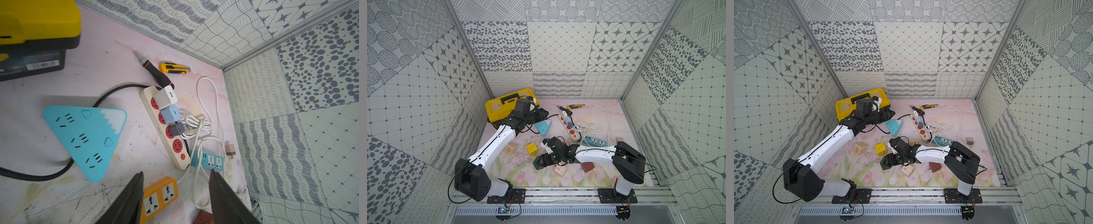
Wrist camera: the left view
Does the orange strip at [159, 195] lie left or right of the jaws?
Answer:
left
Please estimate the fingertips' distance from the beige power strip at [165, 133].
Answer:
26.5 cm
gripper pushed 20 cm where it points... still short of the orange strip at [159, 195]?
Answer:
no
